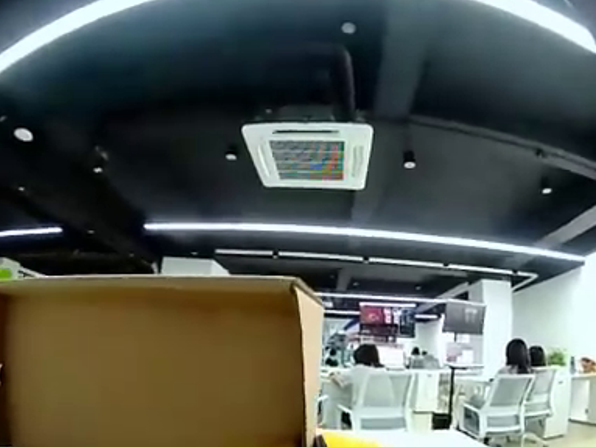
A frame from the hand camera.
Input: Please tell me the depth of the surface at (528, 380) as seen from the camera. (in metres)
Output: The surface at (528, 380) appears at a camera distance of 1.99 meters.
Input: How far off is the surface at (416, 81) from whoever took this picture? (in metres)
Output: Along the camera's viewing axis, the surface at (416, 81) is 2.25 meters out.
Input: Give the 3D distance separating the surface at (119, 125) and the surface at (528, 380). (in metres)
Output: Between the surface at (119, 125) and the surface at (528, 380), the distance is 4.23 meters.
Input: Answer this for the image: the surface at (184, 75) closer to the camera than the surface at (559, 360)? Write 1 for yes and 0 for no.
Output: 1
Input: I want to know how far the surface at (119, 125) is from the camera. (in metres)
Output: Measured from the camera, the surface at (119, 125) is 2.64 meters away.
Input: What depth would a depth sensor at the camera report for the surface at (520, 380)? (in metres)
Output: The z-distance from the camera to the surface at (520, 380) is 2.00 meters.
Input: Estimate the camera's range to the surface at (550, 120). (in metres)
Output: The surface at (550, 120) has a depth from the camera of 2.21 meters.
Input: Please estimate how far the surface at (520, 380) lies from the surface at (416, 81). (in metres)
Output: The real-world distance between the surface at (520, 380) and the surface at (416, 81) is approximately 2.52 meters.
